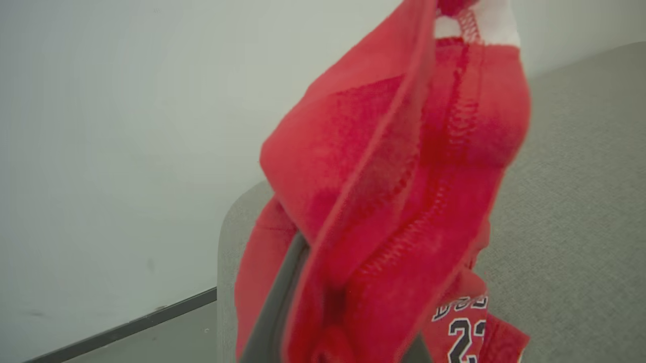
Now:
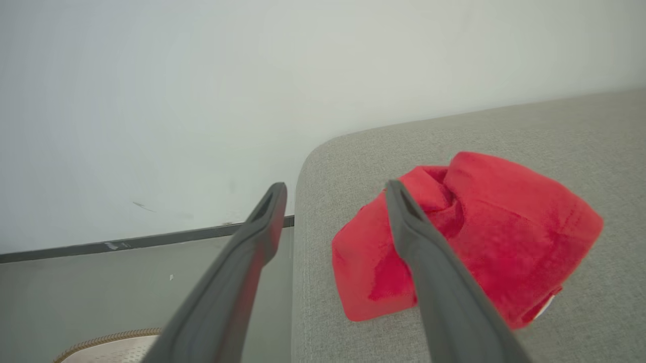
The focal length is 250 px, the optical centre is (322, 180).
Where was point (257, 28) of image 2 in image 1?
[117, 77]
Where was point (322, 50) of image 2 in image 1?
[205, 88]
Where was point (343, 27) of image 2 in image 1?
[221, 60]
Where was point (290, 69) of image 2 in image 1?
[174, 115]
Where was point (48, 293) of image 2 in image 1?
out of view
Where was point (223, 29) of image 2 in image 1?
[76, 85]
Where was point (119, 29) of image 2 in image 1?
out of view
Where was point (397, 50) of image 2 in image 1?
[289, 74]
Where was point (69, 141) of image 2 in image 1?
out of view
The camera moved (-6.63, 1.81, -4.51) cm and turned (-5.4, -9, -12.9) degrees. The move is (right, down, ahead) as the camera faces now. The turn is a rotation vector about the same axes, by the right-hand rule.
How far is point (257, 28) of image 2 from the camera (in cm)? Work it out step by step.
In image 1: (117, 77)
Lens distortion: too large to triangulate
Depth by eye ≈ 34.4 cm
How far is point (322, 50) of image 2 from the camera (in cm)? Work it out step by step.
In image 1: (205, 88)
Lens distortion: small
With the camera's turn undone = (205, 88) rotated by (5.4, 9, 12.9) degrees = (271, 46)
Disparity in x = 271 − 322 = -51 px
Pixels from centre = 271 − 322 = -51 px
Depth = (focal length × move right − pixels from centre × move ahead) / disparity = (250 × (-6.63) − (-51) × (-4.51)) / (-51) = (-1657.5 − 230.01) / (-51) = -1887.51 / (-51) = 37.0 cm
